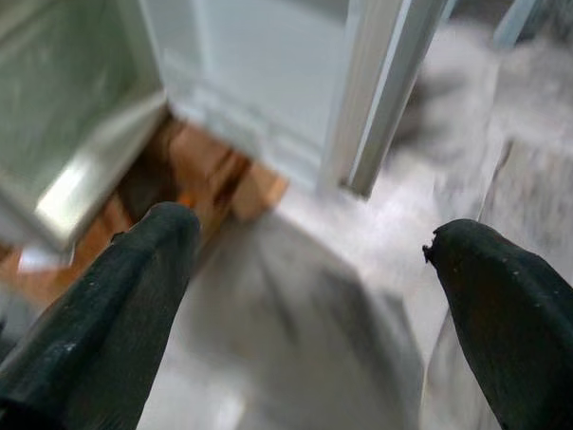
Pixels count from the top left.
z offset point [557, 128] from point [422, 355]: 379 millimeters
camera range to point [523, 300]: 69 millimeters
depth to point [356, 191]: 636 millimeters
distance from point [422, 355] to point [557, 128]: 866 millimeters
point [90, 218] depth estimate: 589 millimeters
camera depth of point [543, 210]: 1023 millimeters
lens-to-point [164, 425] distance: 697 millimeters
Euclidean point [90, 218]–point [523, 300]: 624 millimeters
